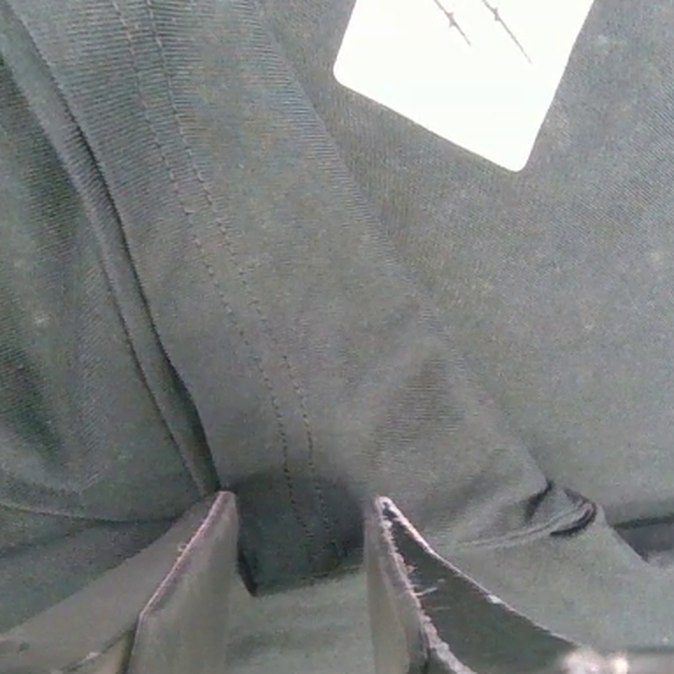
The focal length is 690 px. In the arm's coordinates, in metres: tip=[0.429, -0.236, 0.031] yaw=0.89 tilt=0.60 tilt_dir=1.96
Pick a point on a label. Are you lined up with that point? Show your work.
Label: at (462, 50)
Going straight down, the gripper lands at: (291, 499)
Gap right in the image ~ 0.041 m
Gap up in the image ~ 0.094 m
Image right, in the arm's axes = (cos(yaw), sin(yaw)) = (cos(0.89), sin(0.89)) = (0.629, 0.777)
Image up, in the arm's axes = (-sin(yaw), cos(yaw)) = (-0.777, 0.629)
Move = gap right * image right + gap up * image up = 0.041 * (0.629, 0.777) + 0.094 * (-0.777, 0.629) = (-0.047, 0.091) m
New position = tip + move = (0.429, -0.236) + (-0.047, 0.091) = (0.382, -0.145) m
Length of the move = sqrt((-0.047)**2 + 0.091**2) = 0.102 m
Lined up (within 0.02 m)? 0.102 >= 0.02, so no
